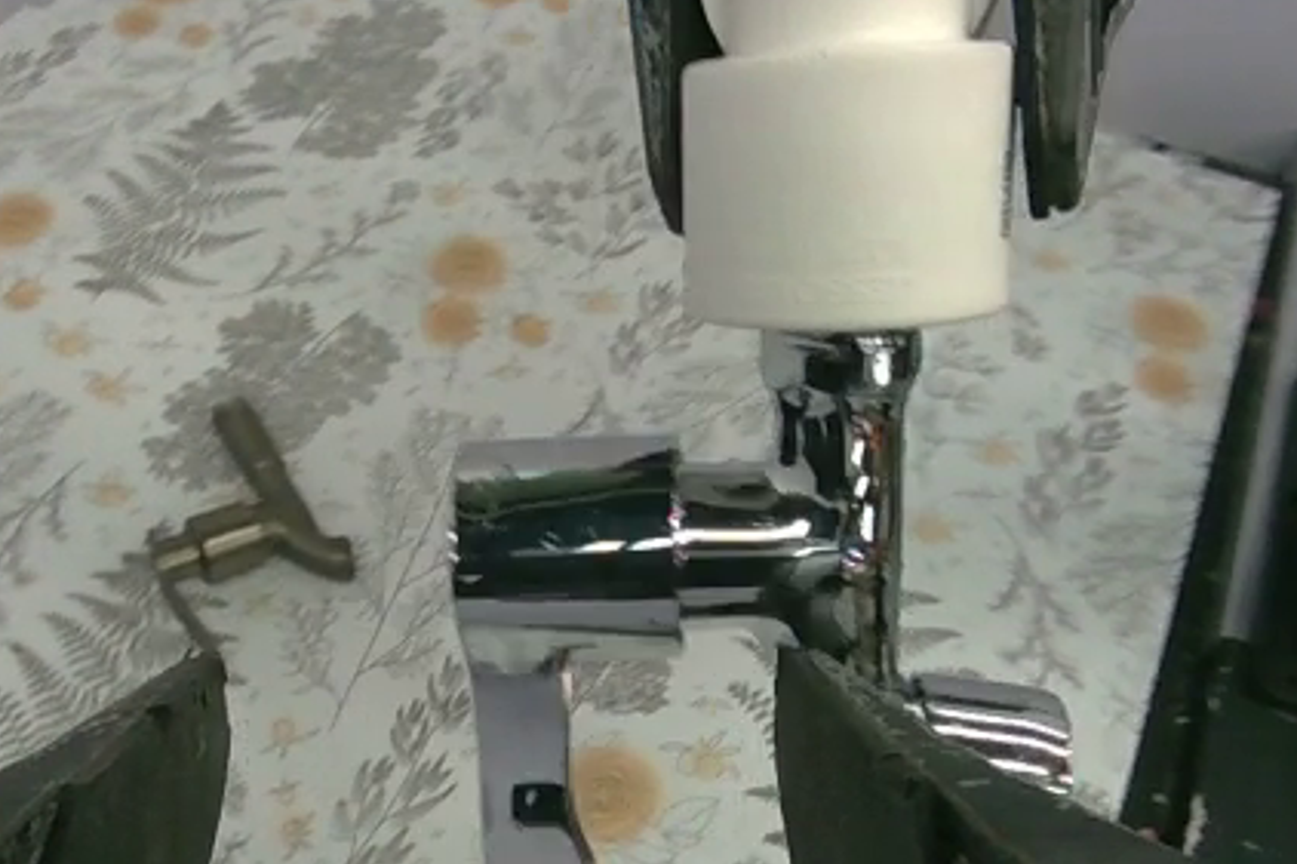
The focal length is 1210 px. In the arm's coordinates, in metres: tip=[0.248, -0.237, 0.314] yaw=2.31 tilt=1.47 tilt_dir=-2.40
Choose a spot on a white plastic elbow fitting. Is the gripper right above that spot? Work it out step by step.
White plastic elbow fitting: at (855, 84)
Going straight down, the gripper lands at: (498, 725)
Offset right in the picture: about 0.037 m
Offset up in the picture: about 0.039 m
Picture right, in the arm's axes = (cos(yaw), sin(yaw)) = (cos(2.31), sin(2.31)) = (-0.674, 0.739)
Picture up, in the arm's axes = (-sin(yaw), cos(yaw)) = (-0.739, -0.674)
Move = offset right * picture right + offset up * picture up = 0.037 * (-0.674, 0.739) + 0.039 * (-0.739, -0.674) = (-0.054, 0.001) m
New position = tip + move = (0.248, -0.237) + (-0.054, 0.001) = (0.194, -0.236) m
Distance to move = sqrt((-0.054)^2 + 0.001^2) = 0.054 m
Lined up (within 0.02 m)? 0.054 >= 0.02, so no
